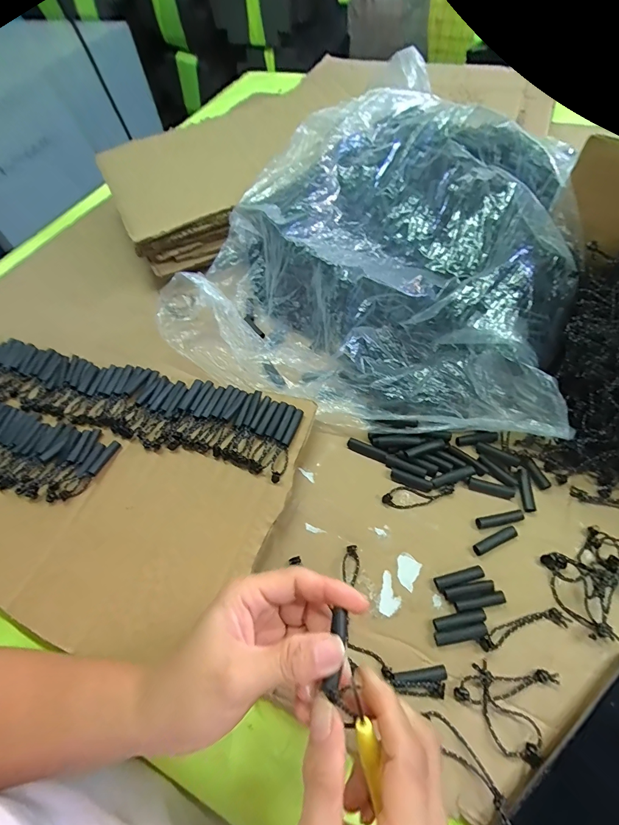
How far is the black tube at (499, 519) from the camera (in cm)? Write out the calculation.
Endpoints: (475, 524), (524, 515)
True size ≈ 4.2 cm
Size in the image = sqrt((524 - 475)^2 + (524 - 515)^2) = 50 px
Focal length ≈ 370 px
Distance = focal length * true size / size in the image = 370 * 4.2 / 50 = 31.1 cm
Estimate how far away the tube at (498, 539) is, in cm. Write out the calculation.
Endpoints: (473, 552), (516, 529)
True size ≈ 3.9 cm
Size in the image = sqrt((516 - 473)^2 + (552 - 529)^2) = 49 px
Distance = focal length * true size / size in the image = 370 * 3.9 / 49 = 29.4 cm
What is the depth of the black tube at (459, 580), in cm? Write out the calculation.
Endpoints: (435, 586), (483, 570)
True size ≈ 3.9 cm
Size in the image = sqrt((483 - 435)^2 + (586 - 570)^2) = 51 px
Distance = focal length * true size / size in the image = 370 * 3.9 / 51 = 28.3 cm
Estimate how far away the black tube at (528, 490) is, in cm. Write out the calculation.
Endpoints: (522, 467), (530, 513)
True size ≈ 3.9 cm
Size in the image = sqrt((530 - 522)^2 + (513 - 467)^2) = 47 px
Distance = focal length * true size / size in the image = 370 * 3.9 / 47 = 30.7 cm
